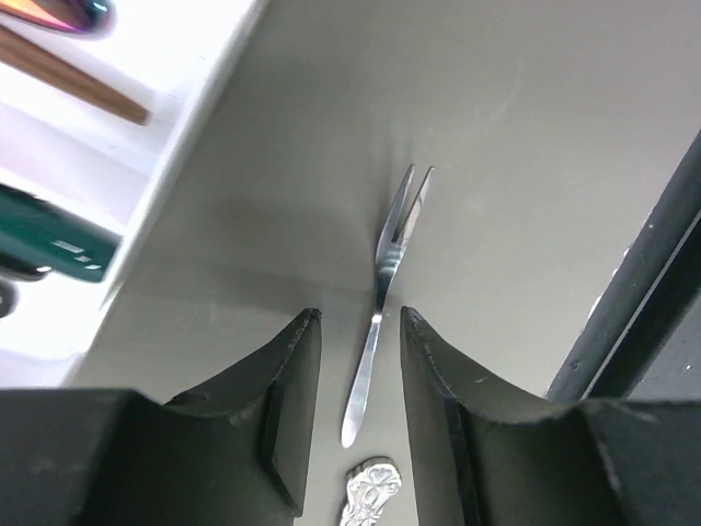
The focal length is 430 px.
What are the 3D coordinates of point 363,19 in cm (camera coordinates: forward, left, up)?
(11.1, -0.2, 6.4)

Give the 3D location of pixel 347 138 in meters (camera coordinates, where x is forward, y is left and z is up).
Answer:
(0.126, 0.002, 0.037)

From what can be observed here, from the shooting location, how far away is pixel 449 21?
0.375ft

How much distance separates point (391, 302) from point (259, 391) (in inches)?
3.28

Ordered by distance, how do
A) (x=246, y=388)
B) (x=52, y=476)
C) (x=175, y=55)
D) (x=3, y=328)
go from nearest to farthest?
(x=52, y=476) < (x=246, y=388) < (x=175, y=55) < (x=3, y=328)

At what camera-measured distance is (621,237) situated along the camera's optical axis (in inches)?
6.10

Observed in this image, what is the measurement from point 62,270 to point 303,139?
0.255ft

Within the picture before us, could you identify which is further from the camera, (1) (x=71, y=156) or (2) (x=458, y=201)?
(2) (x=458, y=201)

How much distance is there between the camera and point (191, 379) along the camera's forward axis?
0.16 metres

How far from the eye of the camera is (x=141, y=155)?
0.11 m

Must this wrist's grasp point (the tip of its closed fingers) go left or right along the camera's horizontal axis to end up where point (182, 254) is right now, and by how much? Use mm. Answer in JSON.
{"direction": "left", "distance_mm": 57}

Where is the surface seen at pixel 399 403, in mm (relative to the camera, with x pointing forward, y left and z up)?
(181, -18, -59)

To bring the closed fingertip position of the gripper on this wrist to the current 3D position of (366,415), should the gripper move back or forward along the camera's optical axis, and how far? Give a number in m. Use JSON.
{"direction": "forward", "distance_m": 0.033}

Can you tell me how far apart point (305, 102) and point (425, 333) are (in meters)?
0.07

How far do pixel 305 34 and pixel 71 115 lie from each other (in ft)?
0.21

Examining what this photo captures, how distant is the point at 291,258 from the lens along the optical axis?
142 millimetres

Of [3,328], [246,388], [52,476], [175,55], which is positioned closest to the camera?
[52,476]

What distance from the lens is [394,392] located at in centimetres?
17.8

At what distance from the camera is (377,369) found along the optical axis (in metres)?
0.17

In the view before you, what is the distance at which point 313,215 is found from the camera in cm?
13.6

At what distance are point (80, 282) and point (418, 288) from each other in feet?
0.36

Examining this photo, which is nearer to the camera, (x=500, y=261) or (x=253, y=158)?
(x=253, y=158)

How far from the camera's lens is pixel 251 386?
8.2cm

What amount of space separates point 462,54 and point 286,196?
65mm

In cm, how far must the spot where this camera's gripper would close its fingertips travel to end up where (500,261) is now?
5.5

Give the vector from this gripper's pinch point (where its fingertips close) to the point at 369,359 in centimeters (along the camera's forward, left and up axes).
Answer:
(1.8, -0.4, -1.8)

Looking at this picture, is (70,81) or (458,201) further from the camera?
(458,201)
